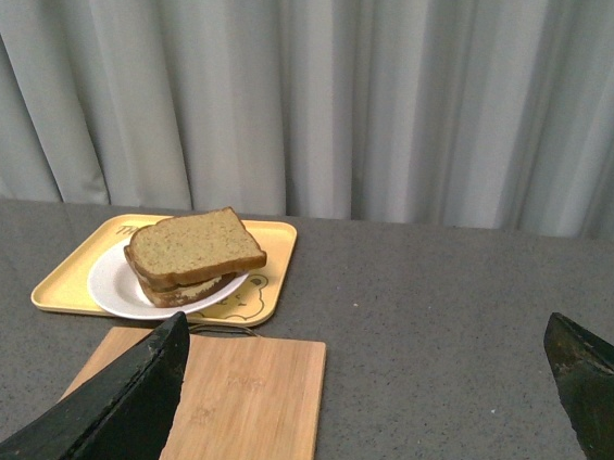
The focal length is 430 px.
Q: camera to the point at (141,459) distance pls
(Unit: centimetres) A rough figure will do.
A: 8 cm
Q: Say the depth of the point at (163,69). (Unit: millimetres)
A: 623 mm
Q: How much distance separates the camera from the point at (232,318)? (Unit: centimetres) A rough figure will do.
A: 51 cm
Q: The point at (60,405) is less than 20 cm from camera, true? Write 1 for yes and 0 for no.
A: 1
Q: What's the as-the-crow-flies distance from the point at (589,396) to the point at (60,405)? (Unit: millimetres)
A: 97 mm
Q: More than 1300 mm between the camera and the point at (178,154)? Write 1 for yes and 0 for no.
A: 0
